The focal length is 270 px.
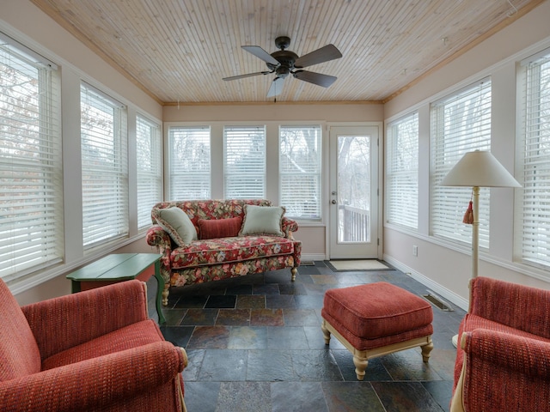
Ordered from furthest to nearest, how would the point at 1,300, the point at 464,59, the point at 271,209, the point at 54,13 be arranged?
the point at 271,209
the point at 464,59
the point at 54,13
the point at 1,300

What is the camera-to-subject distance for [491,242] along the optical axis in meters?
2.34

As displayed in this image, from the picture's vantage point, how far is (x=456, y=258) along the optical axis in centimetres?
276

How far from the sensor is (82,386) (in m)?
0.76

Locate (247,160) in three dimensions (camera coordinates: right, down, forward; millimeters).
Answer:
(-429, -728, 4336)

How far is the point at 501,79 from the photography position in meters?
2.22

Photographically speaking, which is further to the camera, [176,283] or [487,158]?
[176,283]

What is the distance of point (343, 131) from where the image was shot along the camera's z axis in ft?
14.1

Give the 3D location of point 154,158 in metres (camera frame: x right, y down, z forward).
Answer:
(-1.79, -0.71, 4.05)

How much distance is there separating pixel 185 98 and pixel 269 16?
2.33m

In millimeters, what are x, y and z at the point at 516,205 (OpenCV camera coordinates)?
(1874, -3, 2129)

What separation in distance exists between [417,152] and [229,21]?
2.63 metres

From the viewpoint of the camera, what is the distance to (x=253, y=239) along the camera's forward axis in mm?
3246

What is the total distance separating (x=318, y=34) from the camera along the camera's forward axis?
7.95 ft

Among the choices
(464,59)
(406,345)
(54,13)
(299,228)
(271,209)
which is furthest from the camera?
(299,228)

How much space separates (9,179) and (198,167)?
264 cm

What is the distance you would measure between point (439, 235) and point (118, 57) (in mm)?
3900

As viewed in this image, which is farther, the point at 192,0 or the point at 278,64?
the point at 278,64

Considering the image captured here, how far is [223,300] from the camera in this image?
284cm

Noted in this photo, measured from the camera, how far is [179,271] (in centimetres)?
282

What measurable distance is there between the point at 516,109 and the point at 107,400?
9.77 ft

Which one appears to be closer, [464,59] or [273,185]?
[464,59]

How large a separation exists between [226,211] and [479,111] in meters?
2.99
